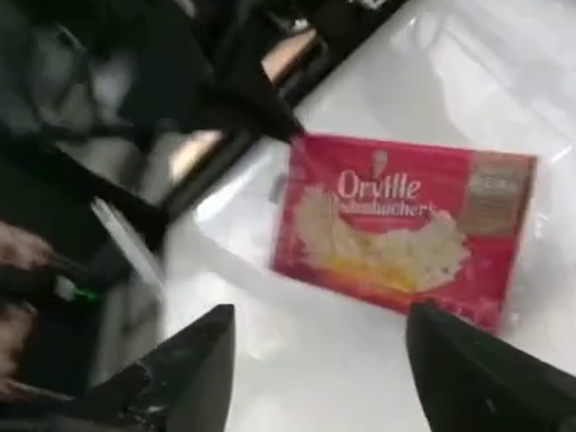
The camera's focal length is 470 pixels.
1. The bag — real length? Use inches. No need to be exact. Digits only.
6
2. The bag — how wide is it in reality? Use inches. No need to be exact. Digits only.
4
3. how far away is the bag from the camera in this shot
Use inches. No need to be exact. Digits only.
11
